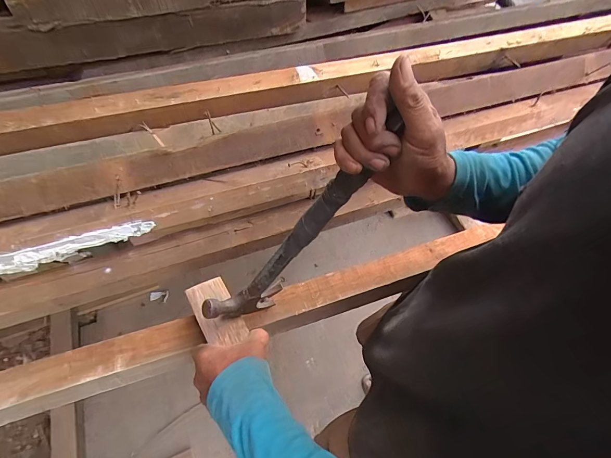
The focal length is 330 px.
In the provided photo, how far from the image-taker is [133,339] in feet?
1.594

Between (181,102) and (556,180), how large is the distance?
59.9 centimetres

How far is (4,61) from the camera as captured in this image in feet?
2.444

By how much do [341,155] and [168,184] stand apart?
0.361 m

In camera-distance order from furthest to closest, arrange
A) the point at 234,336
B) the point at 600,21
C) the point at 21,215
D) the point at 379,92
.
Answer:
the point at 600,21 > the point at 21,215 > the point at 234,336 > the point at 379,92

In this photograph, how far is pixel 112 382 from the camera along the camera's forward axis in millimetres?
458

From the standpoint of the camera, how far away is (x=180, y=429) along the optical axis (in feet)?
3.462

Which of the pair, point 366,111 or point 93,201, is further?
point 93,201

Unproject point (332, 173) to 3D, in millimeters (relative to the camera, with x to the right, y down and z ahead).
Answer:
(49, -99, 597)

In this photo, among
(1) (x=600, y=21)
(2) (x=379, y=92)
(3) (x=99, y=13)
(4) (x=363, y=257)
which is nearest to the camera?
(2) (x=379, y=92)

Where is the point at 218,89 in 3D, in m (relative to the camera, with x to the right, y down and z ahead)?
(-0.165, -0.263, 0.633)

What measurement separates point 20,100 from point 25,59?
217 mm

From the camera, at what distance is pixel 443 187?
33.7cm

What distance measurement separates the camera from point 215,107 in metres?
0.645

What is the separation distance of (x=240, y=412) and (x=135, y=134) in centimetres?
52.9

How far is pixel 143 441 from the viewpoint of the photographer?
1.034 meters

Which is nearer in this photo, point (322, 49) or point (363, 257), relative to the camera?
point (322, 49)

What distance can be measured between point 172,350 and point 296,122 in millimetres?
415

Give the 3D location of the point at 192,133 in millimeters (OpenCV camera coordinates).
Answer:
(-219, -185, 649)

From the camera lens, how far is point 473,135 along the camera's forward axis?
2.185ft

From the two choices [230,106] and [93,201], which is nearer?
[93,201]

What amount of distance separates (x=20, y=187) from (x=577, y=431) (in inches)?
26.49

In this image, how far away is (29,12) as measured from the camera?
0.683m
